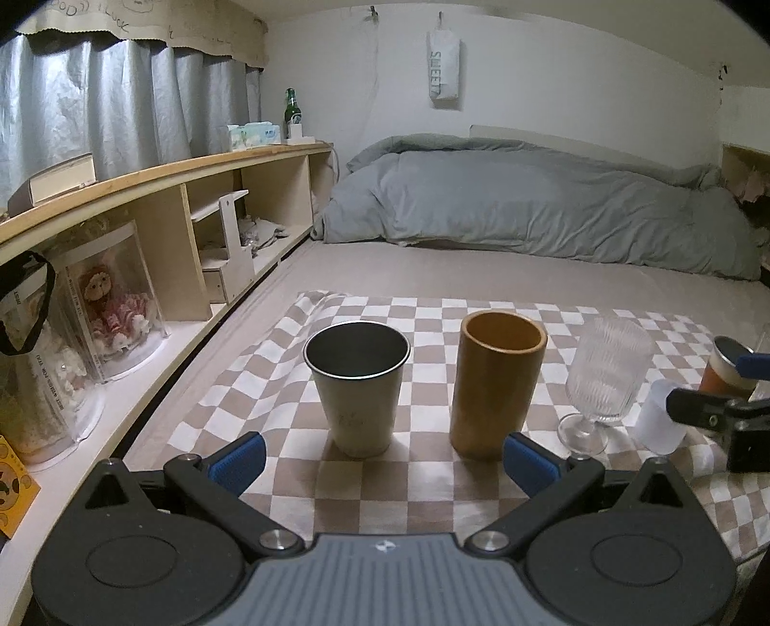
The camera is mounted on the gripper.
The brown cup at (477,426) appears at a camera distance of 294mm.
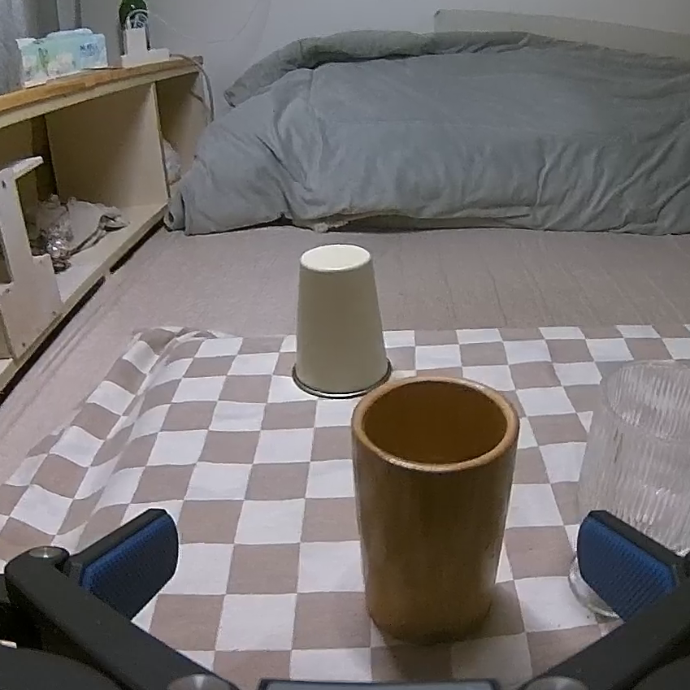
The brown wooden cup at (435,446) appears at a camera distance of 293mm.
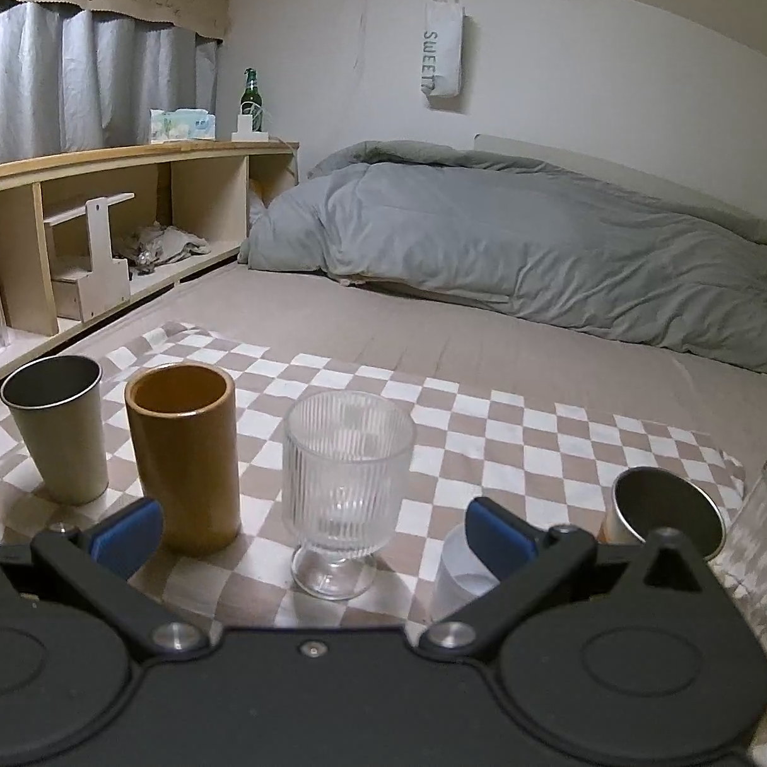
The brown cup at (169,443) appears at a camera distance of 265mm.
